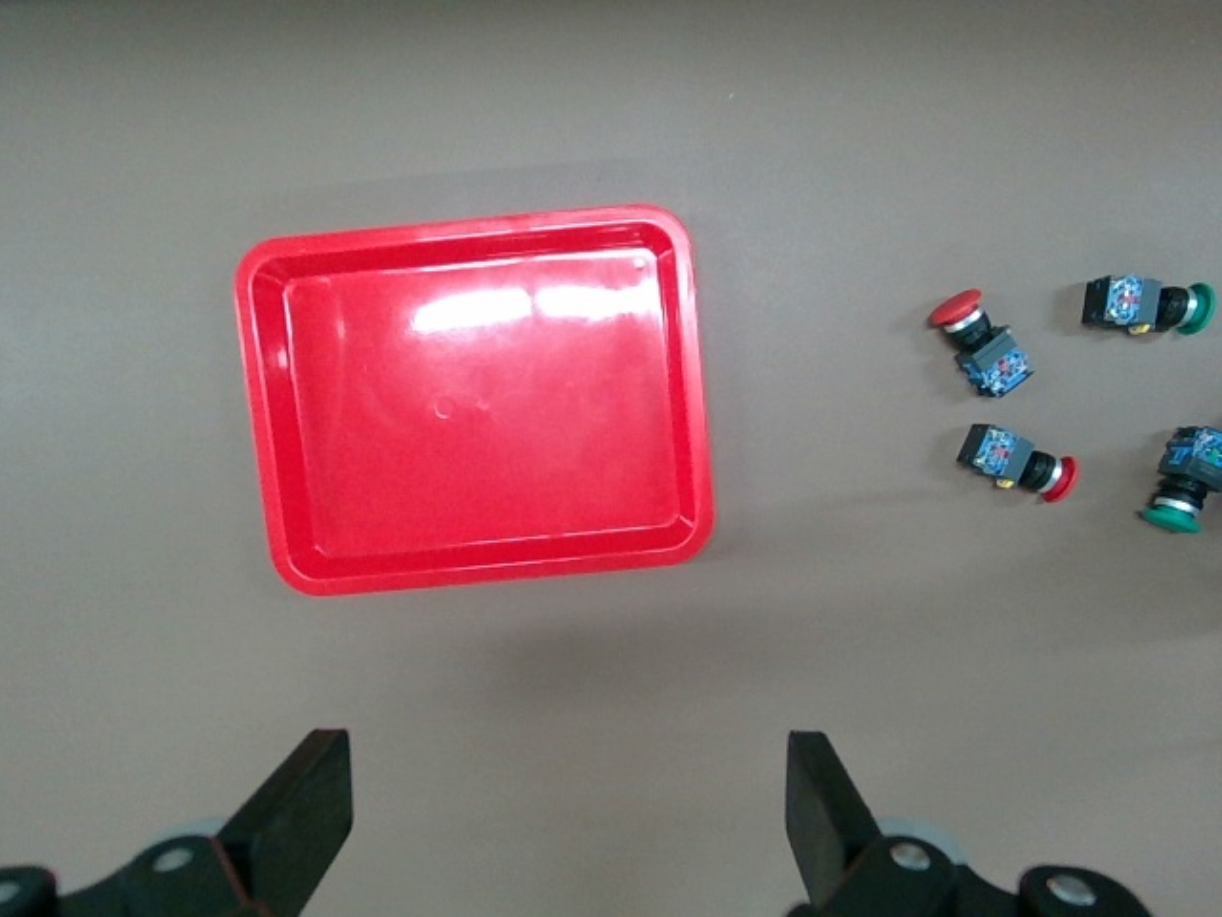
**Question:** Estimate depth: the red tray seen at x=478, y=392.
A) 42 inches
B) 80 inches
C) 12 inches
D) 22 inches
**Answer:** D

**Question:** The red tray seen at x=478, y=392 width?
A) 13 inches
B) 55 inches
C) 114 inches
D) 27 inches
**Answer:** A

